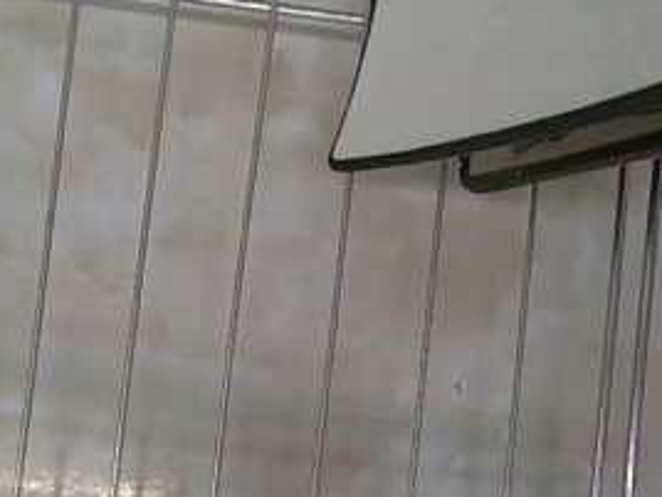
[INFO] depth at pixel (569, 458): 12.7 inches
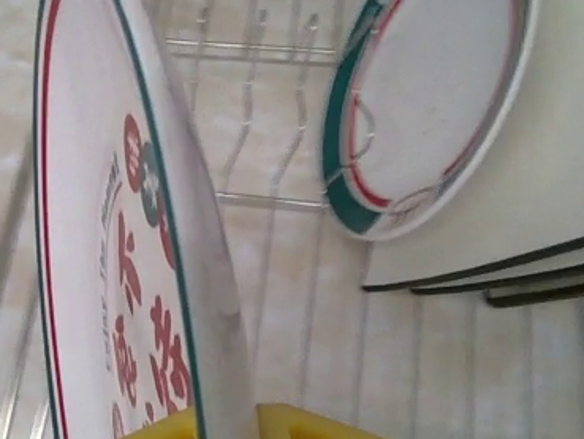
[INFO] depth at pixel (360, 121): 14.7 inches
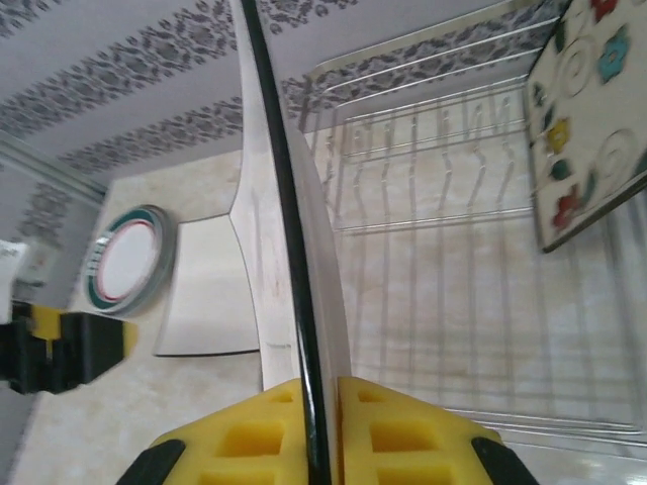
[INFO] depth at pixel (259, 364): 19.9 inches
